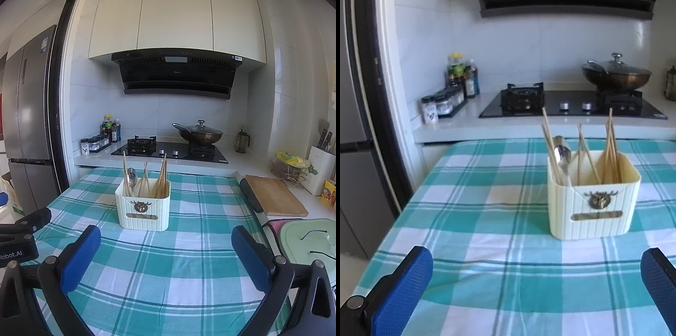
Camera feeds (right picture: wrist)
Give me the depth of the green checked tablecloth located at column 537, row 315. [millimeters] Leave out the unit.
326
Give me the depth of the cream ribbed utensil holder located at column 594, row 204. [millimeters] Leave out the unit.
406
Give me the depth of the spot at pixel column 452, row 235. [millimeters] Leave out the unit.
497
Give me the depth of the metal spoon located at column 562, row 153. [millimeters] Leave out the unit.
490
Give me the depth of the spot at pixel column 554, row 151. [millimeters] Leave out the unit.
484
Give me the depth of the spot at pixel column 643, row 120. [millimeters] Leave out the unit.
831
